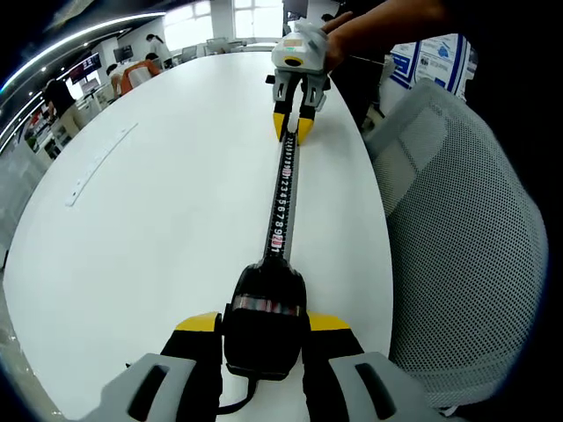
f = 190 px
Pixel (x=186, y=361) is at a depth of 2 in.
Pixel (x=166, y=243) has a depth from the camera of 8 in.
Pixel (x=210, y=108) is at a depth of 15 in.
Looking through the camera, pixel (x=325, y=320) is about 3 in away.
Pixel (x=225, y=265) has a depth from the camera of 7 in.
